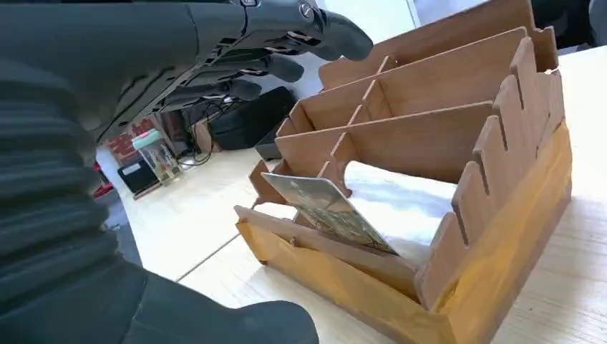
Guess how far point x=444, y=330 is from the lens. Answer in a sentence.
Answer: I'd say 0.132 m.
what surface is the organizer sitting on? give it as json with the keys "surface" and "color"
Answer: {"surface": "wooden tabletop", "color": "pale wood"}
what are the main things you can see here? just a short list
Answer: brown compartment organizer, picture card, white cloth, black robot hand, clear container, black bag-like item
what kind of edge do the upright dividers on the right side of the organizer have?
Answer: notched, stepped edge
How much farther into the scene does point x=376, y=149 lie than the box @ x=500, y=236? Tell me briefly.
Answer: Just about 0.065 m.
Give the depth of point x=394, y=47 relative to the camera. Tell me briefly.
Answer: Estimated at 0.245 m.
